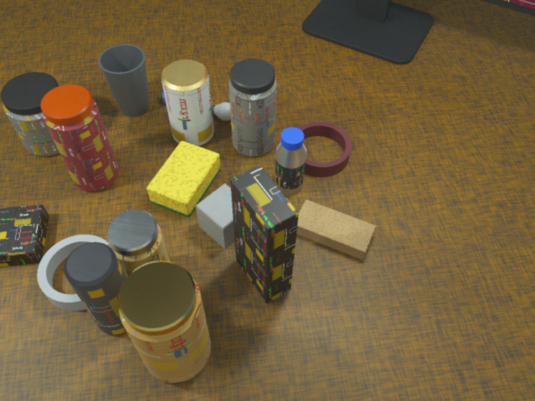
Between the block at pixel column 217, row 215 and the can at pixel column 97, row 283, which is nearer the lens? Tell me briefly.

The can is the nearer one.

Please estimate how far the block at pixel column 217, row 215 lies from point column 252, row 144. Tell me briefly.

Close to 0.150 m.

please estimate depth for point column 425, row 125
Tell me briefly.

Point column 425, row 125 sits about 0.831 m away.

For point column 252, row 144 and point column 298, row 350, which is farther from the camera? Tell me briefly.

Point column 252, row 144 is further.

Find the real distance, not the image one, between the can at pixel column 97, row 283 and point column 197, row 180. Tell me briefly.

Roughly 0.241 m.

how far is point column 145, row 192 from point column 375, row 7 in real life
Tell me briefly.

roughly 0.561 m

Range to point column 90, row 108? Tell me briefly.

0.642 m, roughly.

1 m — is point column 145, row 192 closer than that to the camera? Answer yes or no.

Yes.

